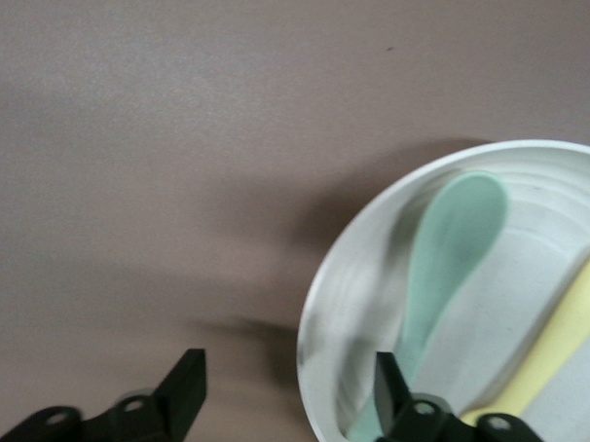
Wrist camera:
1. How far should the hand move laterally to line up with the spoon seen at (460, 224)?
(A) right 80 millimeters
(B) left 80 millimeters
(A) right 80 millimeters
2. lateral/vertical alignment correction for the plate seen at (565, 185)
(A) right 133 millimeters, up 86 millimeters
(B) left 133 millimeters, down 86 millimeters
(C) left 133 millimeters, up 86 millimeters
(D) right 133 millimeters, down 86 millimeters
(A) right 133 millimeters, up 86 millimeters
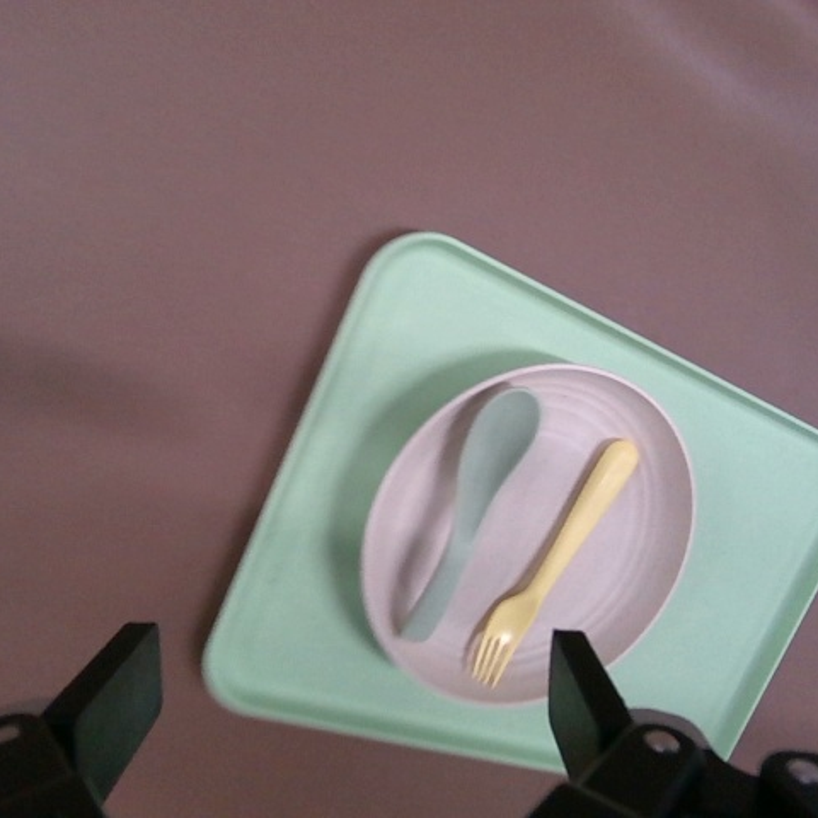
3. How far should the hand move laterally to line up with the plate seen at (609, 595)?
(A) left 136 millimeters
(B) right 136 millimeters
(B) right 136 millimeters
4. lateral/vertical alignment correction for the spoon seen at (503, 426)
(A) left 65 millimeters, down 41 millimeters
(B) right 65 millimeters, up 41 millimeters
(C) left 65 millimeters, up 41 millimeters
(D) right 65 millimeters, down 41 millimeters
(B) right 65 millimeters, up 41 millimeters
